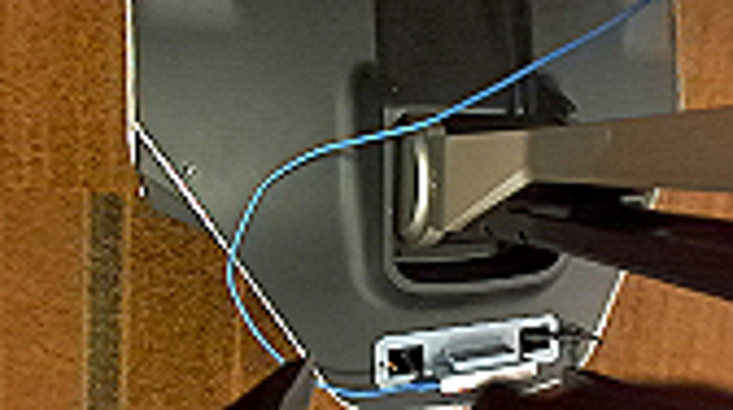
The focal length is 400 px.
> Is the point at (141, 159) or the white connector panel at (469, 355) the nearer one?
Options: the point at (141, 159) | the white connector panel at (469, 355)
the point at (141, 159)
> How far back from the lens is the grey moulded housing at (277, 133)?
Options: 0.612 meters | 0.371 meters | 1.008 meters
0.371 meters
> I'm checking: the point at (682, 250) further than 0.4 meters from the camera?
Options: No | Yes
No
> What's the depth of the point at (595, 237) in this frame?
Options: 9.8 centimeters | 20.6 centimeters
20.6 centimeters
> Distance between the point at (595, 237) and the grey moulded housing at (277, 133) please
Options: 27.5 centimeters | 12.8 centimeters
27.5 centimeters
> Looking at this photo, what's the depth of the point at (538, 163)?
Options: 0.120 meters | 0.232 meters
0.232 meters
